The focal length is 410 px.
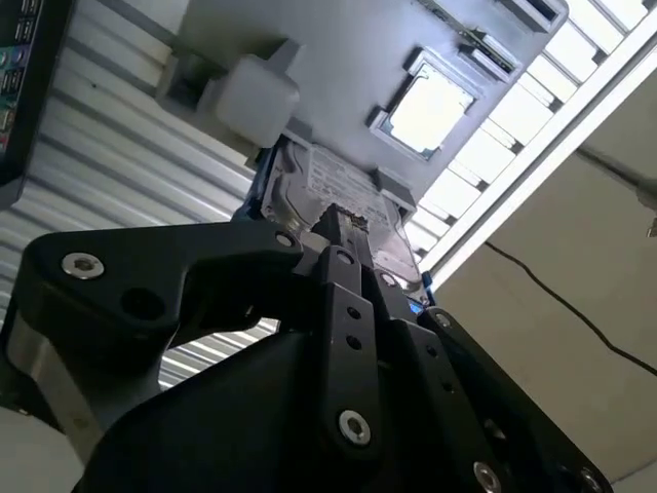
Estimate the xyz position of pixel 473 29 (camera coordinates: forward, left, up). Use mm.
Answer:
(254, -91, 139)

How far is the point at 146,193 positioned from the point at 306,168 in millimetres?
169

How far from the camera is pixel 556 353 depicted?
1.639m

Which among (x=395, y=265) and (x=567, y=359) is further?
(x=567, y=359)

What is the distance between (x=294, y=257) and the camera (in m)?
0.104

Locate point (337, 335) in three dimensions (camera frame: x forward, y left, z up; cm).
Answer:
(7.9, -0.2, -1.7)

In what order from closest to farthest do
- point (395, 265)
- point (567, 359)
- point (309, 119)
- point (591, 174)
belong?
1. point (395, 265)
2. point (309, 119)
3. point (591, 174)
4. point (567, 359)

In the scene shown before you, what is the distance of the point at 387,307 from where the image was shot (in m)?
0.105

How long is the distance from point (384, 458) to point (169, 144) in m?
0.312

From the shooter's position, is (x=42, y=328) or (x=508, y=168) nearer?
(x=42, y=328)

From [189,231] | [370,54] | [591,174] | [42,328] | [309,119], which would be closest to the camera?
[42,328]

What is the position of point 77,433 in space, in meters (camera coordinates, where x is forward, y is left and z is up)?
(0.062, 0.039, -0.029)

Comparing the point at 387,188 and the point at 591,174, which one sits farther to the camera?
the point at 591,174

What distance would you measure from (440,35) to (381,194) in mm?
114

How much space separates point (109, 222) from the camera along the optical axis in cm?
35.5

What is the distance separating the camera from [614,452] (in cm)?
207.3

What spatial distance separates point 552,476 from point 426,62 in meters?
0.265

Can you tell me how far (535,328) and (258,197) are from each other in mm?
1629

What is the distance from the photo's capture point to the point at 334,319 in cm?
8.3

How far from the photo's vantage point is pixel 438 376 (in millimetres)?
81

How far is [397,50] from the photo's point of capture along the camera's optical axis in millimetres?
278

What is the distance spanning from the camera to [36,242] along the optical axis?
6.8 cm

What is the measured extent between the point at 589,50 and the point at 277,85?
0.832 feet
